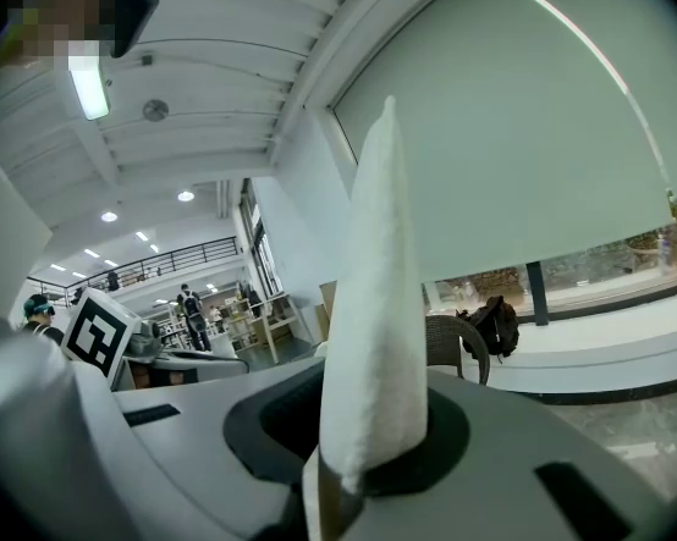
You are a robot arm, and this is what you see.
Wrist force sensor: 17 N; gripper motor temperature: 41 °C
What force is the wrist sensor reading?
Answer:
17 N
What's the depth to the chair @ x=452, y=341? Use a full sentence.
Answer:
The chair @ x=452, y=341 is at a depth of 79 centimetres.
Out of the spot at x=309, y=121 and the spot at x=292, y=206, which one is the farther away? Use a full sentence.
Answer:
Seen from the camera, of the spot at x=309, y=121 and the spot at x=292, y=206 the further one is the spot at x=292, y=206.
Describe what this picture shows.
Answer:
A fisheye view of a large white indoor space shows a pale, tapered, soft-looking object standing upright in the foreground, with a wicker chair, a big window shade and people in the background.
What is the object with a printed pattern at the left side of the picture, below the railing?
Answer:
It is a white block or panel bearing a black-and-white square fiducial marker.
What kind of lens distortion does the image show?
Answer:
Wide-angle fisheye distortion
